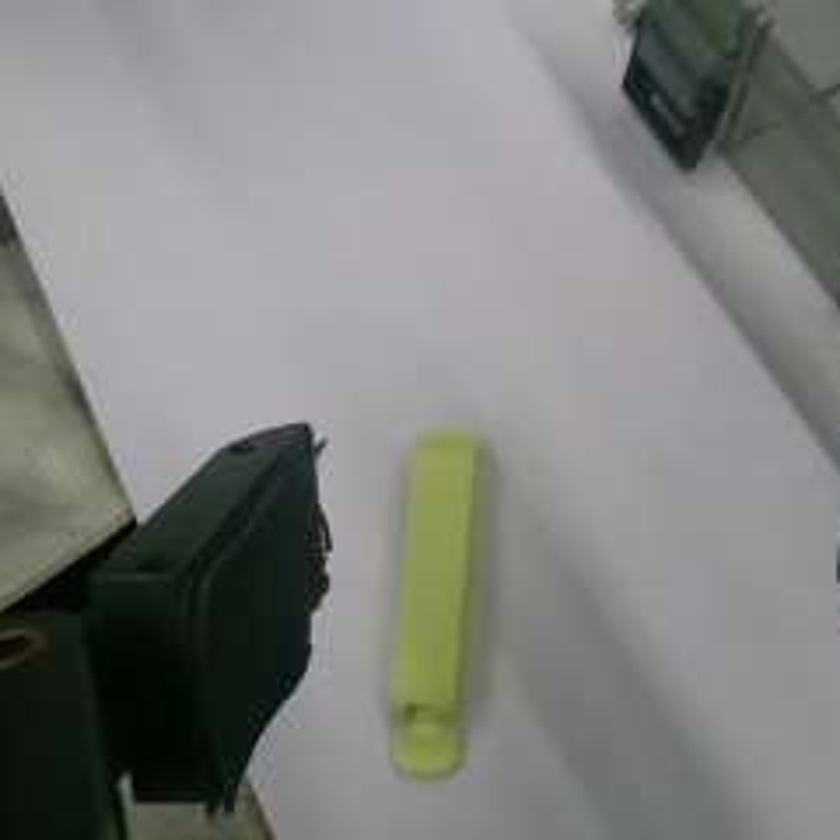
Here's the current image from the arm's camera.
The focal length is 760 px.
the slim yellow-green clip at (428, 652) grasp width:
13 millimeters
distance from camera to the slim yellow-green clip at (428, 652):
146 millimeters
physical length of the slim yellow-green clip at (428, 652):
66 millimeters
